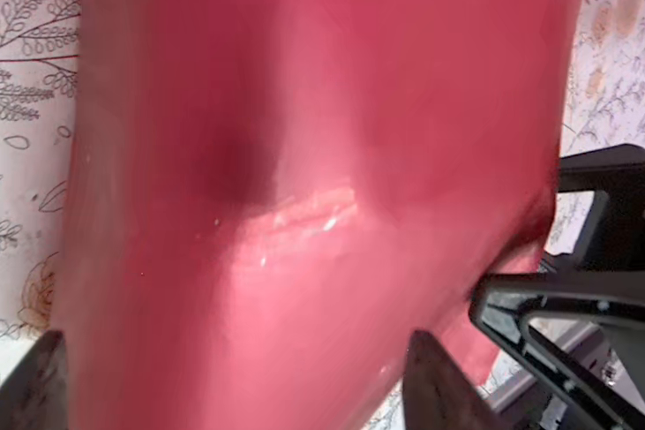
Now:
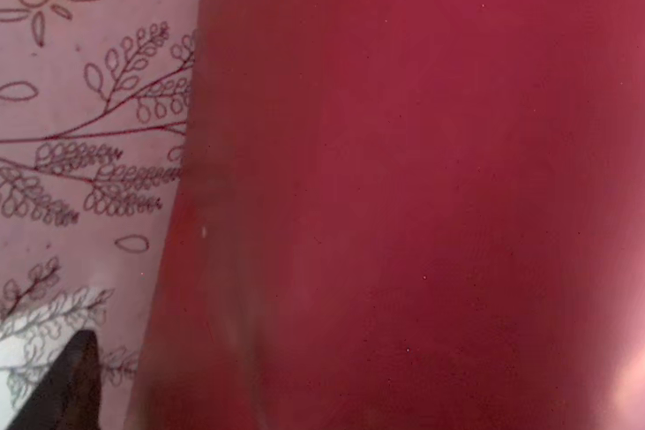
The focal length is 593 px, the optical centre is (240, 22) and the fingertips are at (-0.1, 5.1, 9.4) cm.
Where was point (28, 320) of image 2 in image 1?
out of view
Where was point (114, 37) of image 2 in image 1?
out of view
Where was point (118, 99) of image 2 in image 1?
[10, 37]
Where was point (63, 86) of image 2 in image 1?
out of view
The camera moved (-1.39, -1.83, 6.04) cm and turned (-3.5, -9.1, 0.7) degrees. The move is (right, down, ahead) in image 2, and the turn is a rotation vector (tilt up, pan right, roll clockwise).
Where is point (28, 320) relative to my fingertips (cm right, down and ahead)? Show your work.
In image 1: out of view, so can't triangulate
Depth by eye ~ 10.6 cm
Right of the camera ~ -3.8 cm
Down from the camera ~ 5.0 cm
From the fingertips = (right, down, depth) - fingertips = (-3.8, 5.0, 10.6) - (-0.1, 5.1, 9.4) = (-3.7, -0.1, 1.2) cm
Between the fingers? maybe
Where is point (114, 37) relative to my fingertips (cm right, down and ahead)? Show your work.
In image 1: out of view, so can't triangulate
Depth by eye ~ 10.1 cm
Right of the camera = (x - centre x) * depth / focal length = (114 - 240) * 10.1 / 593 = -2.1 cm
Down from the camera = (y - centre y) * depth / focal length = (37 - 22) * 10.1 / 593 = 0.3 cm
From the fingertips = (right, down, depth) - fingertips = (-2.1, 0.3, 10.1) - (-0.1, 5.1, 9.4) = (-2.0, -4.8, 0.7) cm
Between the fingers? no
